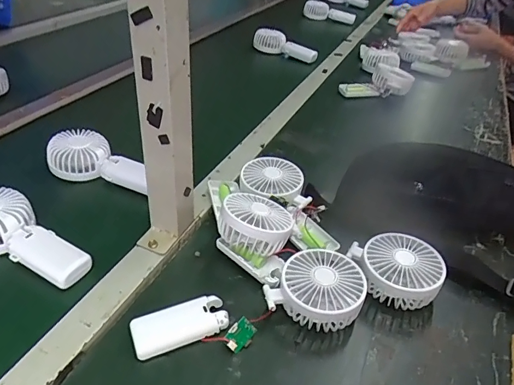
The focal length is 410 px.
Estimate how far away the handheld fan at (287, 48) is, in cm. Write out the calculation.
Edges: (253, 37), (318, 53)
Actual span ≈ 18.4 cm
Apparent span = √((318 - 253)² + (53 - 37)²) = 67 px
Distance = focal length × actual span / apparent span = 410 × 18.4 / 67 = 112.6 cm
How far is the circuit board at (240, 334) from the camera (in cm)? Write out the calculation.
Edges: (228, 347), (252, 323)
Actual span ≈ 3.4 cm
Apparent span = √((252 - 228)² + (347 - 323)²) = 34 px
Distance = focal length × actual span / apparent span = 410 × 3.4 / 34 = 41.0 cm
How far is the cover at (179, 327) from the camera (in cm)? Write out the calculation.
Edges: (132, 342), (226, 311)
Actual span ≈ 10.0 cm
Apparent span = √((226 - 132)² + (342 - 311)²) = 99 px
Distance = focal length × actual span / apparent span = 410 × 10.0 / 99 = 41.4 cm
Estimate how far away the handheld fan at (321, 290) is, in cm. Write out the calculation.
Edges: (263, 290), (367, 290)
Actual span ≈ 11.2 cm
Apparent span = 367 - 263 = 104 px
Distance = focal length × actual span / apparent span = 410 × 11.2 / 104 = 44.2 cm
